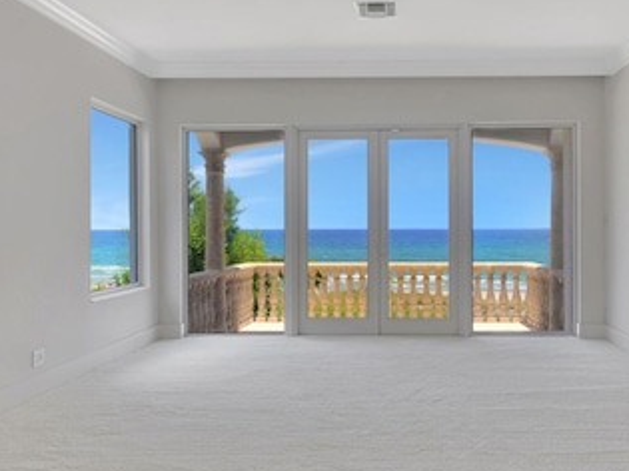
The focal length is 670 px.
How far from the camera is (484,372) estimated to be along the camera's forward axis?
490cm

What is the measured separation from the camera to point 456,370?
16.4 feet

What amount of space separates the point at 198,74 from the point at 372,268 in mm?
2487

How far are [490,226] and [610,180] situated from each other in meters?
1.20

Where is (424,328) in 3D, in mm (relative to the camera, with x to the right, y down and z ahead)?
(1105, 925, 6597)

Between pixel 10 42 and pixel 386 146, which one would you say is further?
pixel 386 146

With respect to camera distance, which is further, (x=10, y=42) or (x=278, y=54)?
(x=278, y=54)

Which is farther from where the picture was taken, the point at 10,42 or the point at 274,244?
the point at 274,244

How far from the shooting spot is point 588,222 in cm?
621

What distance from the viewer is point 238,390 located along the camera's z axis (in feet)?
15.0

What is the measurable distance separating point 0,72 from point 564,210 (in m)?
4.92

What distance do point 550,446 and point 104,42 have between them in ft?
14.7

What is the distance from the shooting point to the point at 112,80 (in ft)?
19.0

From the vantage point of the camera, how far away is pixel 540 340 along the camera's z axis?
6.13 meters

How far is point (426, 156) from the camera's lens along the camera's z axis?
653cm

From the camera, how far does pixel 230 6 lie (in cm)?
483

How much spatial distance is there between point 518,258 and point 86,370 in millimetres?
4055

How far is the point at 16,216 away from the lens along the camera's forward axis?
14.3 ft

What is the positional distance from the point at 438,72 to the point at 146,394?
3820 mm

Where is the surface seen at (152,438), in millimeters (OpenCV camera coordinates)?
(-827, 1053, 3580)

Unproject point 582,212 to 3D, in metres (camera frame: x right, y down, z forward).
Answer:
(2.58, -0.22, 6.22)
